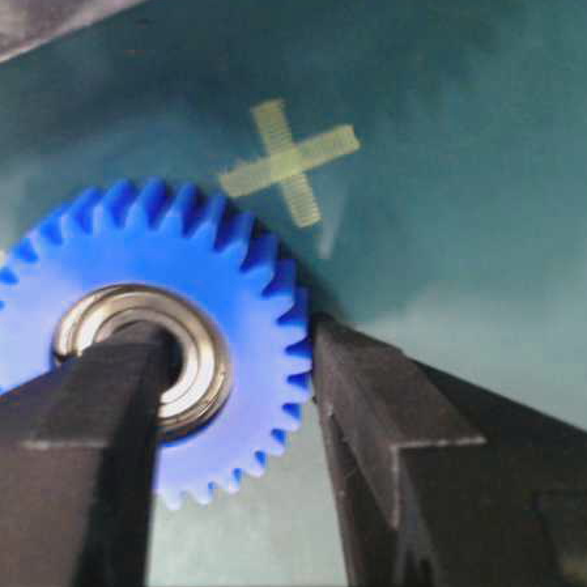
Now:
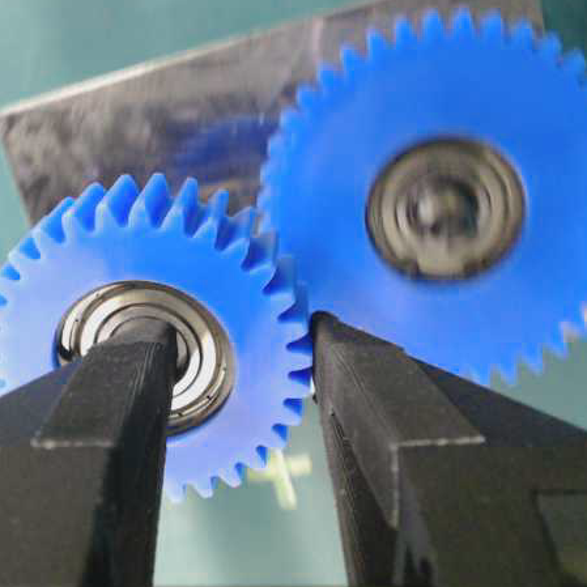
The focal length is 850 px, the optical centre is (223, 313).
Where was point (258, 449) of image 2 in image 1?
moved
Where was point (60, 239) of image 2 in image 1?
moved
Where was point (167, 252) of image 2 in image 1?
moved
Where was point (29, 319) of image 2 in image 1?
moved
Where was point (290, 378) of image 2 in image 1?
moved
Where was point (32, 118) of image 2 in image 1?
out of view
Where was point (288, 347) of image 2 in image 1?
moved
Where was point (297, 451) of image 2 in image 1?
out of view
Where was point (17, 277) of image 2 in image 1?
moved
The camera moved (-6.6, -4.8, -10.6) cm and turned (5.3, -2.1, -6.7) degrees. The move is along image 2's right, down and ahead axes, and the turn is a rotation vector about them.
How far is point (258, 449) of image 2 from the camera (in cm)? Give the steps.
In image 1: it moved, so can't triangulate
Depth by eye: about 17.6 cm
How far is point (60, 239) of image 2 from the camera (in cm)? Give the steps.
In image 1: it moved, so can't triangulate
Depth by eye: about 16.8 cm
